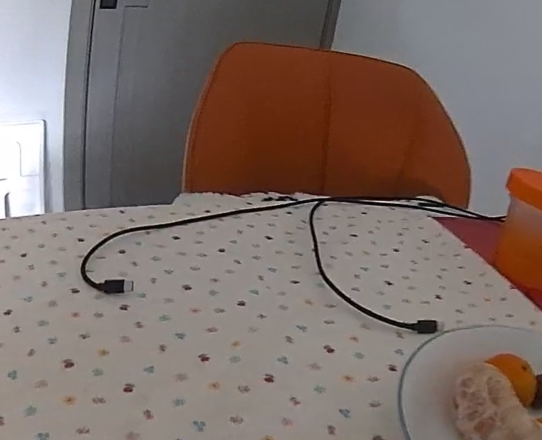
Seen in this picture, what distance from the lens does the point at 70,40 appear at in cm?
145.3

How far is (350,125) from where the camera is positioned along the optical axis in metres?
0.821

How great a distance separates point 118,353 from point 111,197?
145.2cm

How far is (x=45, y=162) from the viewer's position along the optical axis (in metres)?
1.568

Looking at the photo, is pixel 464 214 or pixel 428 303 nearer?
pixel 428 303

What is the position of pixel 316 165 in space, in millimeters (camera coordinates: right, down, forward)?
(68, -83, 806)

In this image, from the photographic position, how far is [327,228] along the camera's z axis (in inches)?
20.72

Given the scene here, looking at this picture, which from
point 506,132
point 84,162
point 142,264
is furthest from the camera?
point 84,162

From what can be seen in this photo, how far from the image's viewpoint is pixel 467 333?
321mm

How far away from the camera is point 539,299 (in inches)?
18.67

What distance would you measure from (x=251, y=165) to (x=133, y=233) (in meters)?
0.295

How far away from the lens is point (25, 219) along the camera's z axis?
0.470 meters

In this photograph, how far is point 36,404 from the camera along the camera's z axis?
263 mm

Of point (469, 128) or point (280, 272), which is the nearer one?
point (280, 272)

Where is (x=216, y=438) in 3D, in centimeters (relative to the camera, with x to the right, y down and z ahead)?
(-3.0, 11.3, 26.0)

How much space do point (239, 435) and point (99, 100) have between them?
147.6 centimetres

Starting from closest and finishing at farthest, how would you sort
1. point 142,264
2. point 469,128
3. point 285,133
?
point 142,264
point 285,133
point 469,128

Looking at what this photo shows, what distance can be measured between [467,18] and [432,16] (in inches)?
5.38

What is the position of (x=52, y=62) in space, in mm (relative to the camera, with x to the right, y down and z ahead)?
(-656, -499, 1468)

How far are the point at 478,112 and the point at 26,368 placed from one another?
1099 mm

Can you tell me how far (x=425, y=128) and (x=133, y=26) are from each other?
1.048m

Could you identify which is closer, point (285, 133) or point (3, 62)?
point (285, 133)

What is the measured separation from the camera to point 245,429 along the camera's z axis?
0.881 feet
